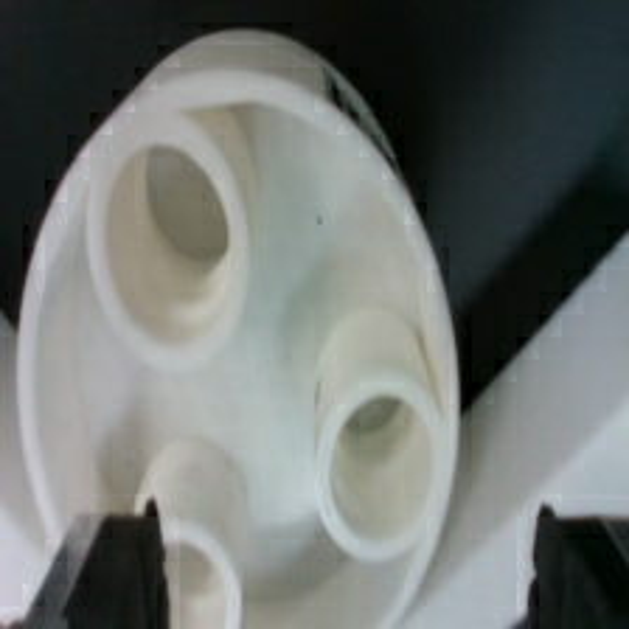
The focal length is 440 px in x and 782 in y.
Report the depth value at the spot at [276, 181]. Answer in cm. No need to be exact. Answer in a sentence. I'd say 11 cm.
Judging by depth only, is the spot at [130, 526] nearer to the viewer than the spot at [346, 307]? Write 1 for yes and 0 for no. 1
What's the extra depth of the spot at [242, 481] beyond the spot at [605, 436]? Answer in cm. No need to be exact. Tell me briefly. Estimated 3 cm.
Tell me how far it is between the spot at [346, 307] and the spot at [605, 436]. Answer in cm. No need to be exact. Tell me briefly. Best guess: 6 cm.
